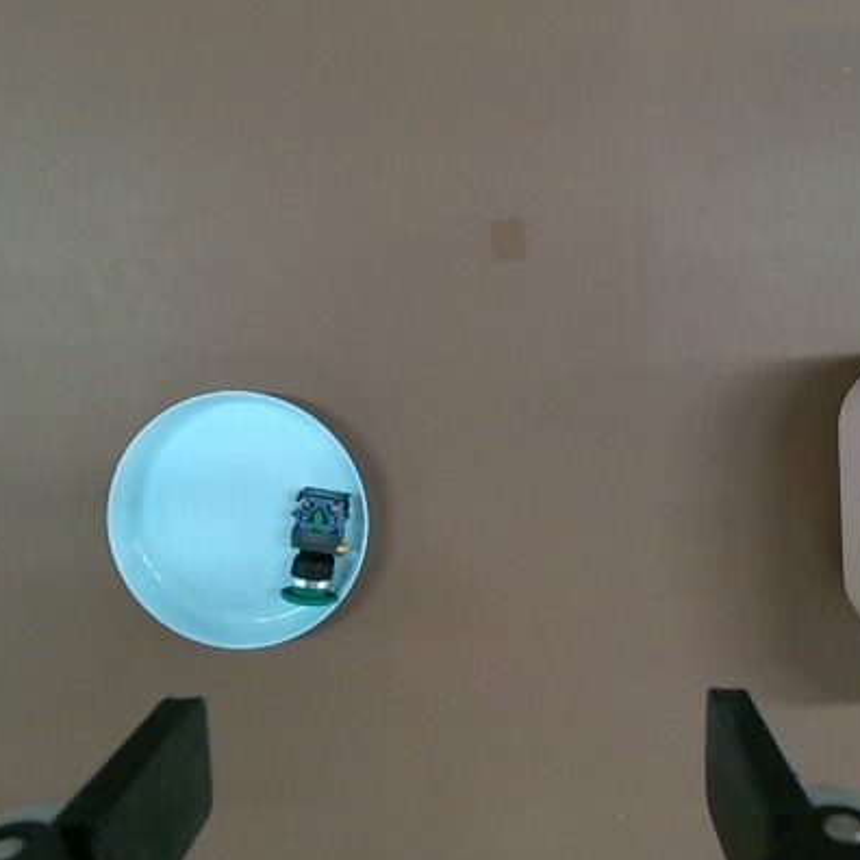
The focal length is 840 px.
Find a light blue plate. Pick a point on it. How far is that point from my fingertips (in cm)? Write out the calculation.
Where the fingertips would meet: at (462, 707), depth ≈ 16.4 cm
Light blue plate: at (211, 476), depth ≈ 60.6 cm
Forward = object depth - fingertip depth = 60.6 - 16.4 = 44.2 cm
Right of the fingertips ≈ -20.8 cm
Down from the fingertips ≈ 0.0 cm
Straight-line distance = √(forward² + right² + down²) = √(44.2² + (-20.8)² + 0.0²) = 48.8 cm
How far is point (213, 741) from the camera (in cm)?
62.3
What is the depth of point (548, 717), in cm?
62.1
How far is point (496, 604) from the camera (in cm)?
61.4
